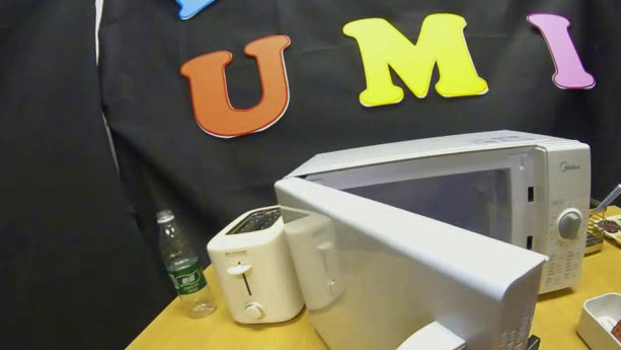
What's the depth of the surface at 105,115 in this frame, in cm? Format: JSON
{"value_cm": 79.5}
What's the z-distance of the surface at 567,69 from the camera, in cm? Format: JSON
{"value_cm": 66.3}
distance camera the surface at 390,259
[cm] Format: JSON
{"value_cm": 15.5}
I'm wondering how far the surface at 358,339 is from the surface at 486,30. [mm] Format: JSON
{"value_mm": 928}
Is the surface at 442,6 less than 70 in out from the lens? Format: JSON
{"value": true}
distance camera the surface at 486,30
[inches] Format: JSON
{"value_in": 29.1}
